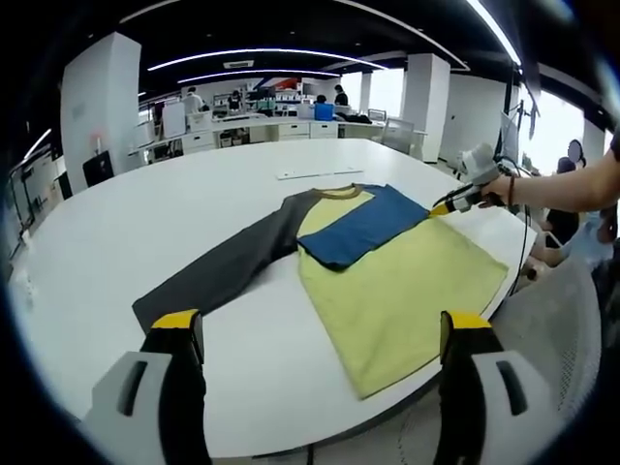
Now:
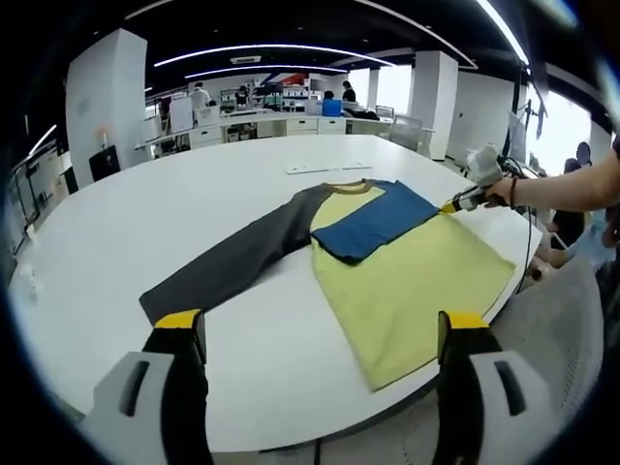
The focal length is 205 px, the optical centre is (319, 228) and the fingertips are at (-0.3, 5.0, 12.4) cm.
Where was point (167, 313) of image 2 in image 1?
[164, 314]
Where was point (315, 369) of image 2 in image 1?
[303, 376]
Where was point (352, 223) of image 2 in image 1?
[340, 228]
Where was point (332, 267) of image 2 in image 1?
[318, 274]
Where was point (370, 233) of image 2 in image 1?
[358, 239]
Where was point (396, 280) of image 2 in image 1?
[384, 285]
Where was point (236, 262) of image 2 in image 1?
[227, 269]
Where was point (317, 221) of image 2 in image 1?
[304, 227]
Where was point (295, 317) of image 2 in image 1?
[283, 324]
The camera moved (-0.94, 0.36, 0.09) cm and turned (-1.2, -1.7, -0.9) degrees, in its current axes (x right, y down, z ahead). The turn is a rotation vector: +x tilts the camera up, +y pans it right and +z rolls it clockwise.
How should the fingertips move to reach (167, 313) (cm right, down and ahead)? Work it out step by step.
Same point in image 1: (164, 314)
Lens distortion: too large to triangulate
Estimated depth ≈ 19.6 cm
Right of the camera ≈ -19.8 cm
Down from the camera ≈ 11.1 cm
From the fingertips = (right, down, depth) − fingertips = (-19.8, 11.1, 19.6) − (-0.3, 5.0, 12.4) = (-19.5, 6.1, 7.2) cm
Between the fingers? no
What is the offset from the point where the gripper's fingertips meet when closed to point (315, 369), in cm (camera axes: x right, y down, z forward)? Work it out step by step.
Same point in image 1: (303, 376)
Lens distortion: too large to triangulate
Estimated depth ≈ 17.0 cm
Right of the camera ≈ -0.4 cm
Down from the camera ≈ 14.1 cm
From the fingertips = (right, down, depth) − fingertips = (-0.4, 14.1, 17.0) − (-0.3, 5.0, 12.4) = (-0.1, 9.1, 4.6) cm
Between the fingers? no
